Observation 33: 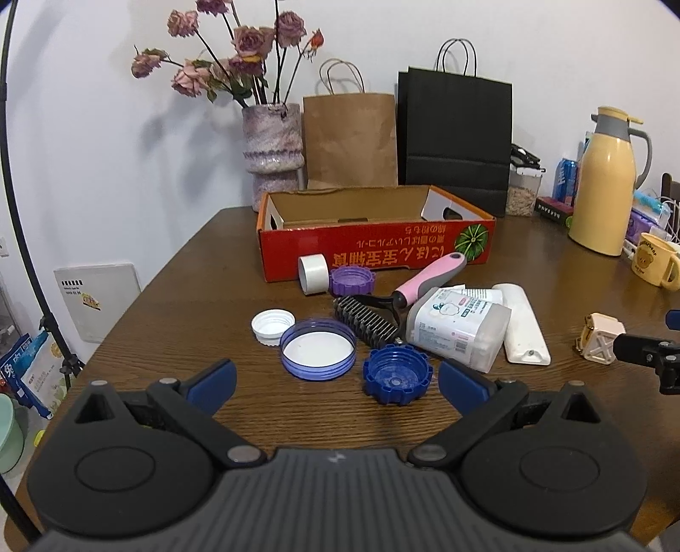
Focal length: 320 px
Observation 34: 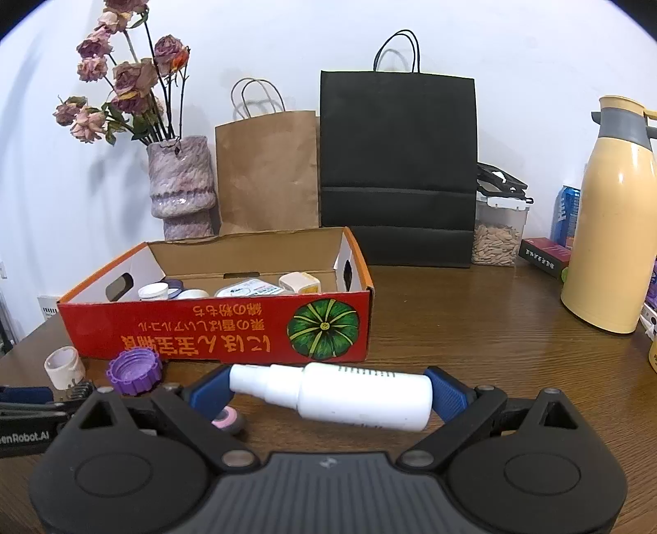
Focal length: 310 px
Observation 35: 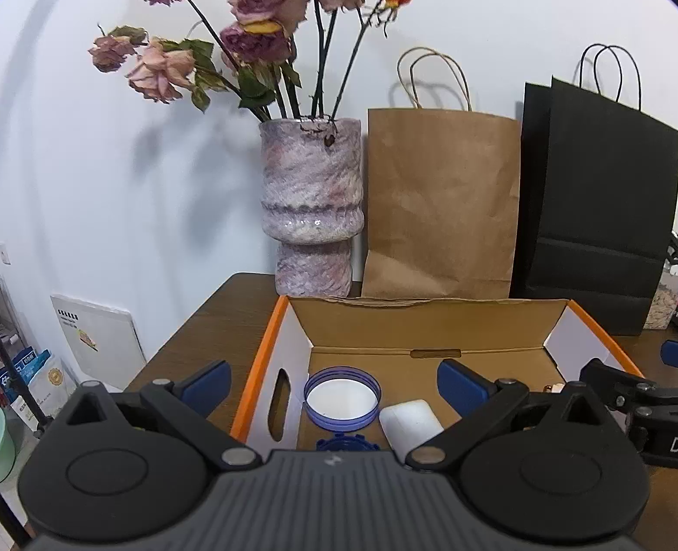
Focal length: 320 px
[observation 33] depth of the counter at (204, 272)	43.3 cm
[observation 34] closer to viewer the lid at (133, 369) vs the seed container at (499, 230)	the lid
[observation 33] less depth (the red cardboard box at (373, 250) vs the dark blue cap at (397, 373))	the dark blue cap
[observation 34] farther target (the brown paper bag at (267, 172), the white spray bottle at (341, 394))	the brown paper bag
